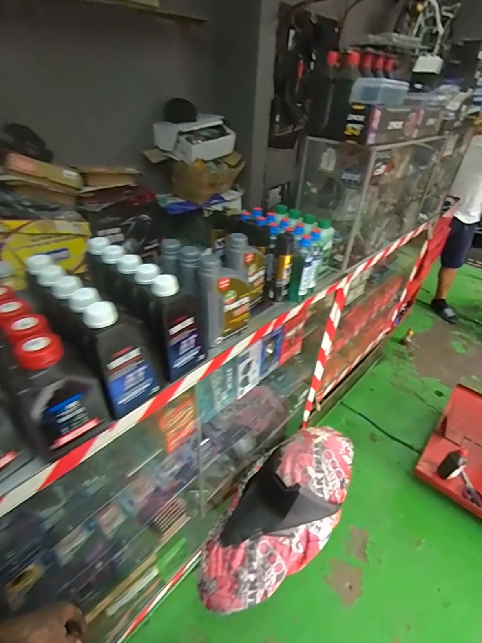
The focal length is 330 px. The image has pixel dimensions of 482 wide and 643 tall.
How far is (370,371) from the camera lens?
2.18 m

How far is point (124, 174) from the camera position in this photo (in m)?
1.79

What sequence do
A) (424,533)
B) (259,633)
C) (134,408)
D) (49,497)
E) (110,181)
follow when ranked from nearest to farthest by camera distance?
(134,408) → (49,497) → (259,633) → (424,533) → (110,181)

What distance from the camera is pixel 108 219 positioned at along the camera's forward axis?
1.72 metres

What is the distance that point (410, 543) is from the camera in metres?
1.39

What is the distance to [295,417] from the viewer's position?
1.55m

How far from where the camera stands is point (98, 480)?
75.0cm

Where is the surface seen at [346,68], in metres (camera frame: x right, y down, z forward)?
(0.274, -0.658, 0.850)

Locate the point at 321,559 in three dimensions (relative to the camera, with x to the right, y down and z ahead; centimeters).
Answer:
(33.0, 97.4, 133.7)

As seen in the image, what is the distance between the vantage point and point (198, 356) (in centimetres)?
72.1

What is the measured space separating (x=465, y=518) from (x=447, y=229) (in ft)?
5.56

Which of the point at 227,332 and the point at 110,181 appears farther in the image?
the point at 110,181

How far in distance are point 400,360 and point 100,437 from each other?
88.00 inches

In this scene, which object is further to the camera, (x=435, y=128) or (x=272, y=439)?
(x=272, y=439)

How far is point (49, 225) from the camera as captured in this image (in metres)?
1.49

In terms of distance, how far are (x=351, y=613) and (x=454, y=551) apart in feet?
1.71

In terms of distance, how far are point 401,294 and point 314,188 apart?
1.25 metres

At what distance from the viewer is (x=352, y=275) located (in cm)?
118.1

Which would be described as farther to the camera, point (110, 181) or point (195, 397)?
point (110, 181)

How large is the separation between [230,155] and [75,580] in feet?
7.37

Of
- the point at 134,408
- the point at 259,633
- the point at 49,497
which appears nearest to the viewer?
the point at 134,408

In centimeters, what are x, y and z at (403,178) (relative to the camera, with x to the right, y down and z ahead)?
(57.0, -49.8, 114.2)

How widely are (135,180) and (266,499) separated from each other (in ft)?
5.66
